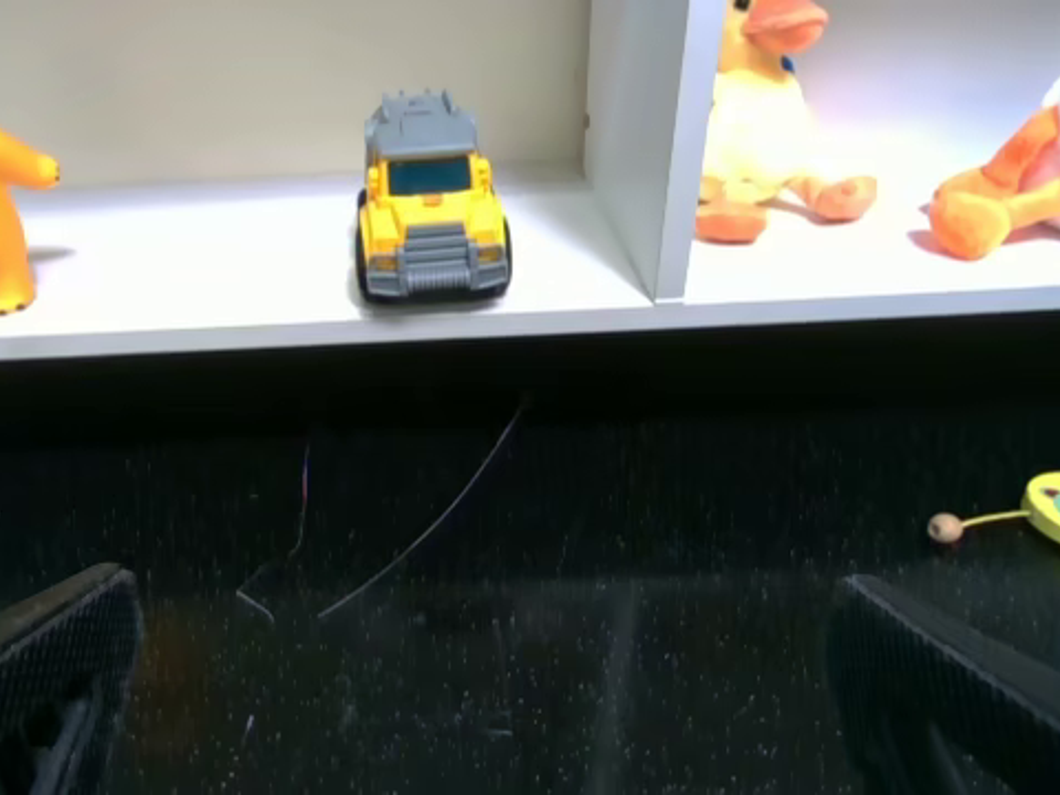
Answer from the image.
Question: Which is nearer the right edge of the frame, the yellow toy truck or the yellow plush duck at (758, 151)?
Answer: the yellow plush duck

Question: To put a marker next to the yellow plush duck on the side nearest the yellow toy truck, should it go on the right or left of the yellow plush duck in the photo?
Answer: left

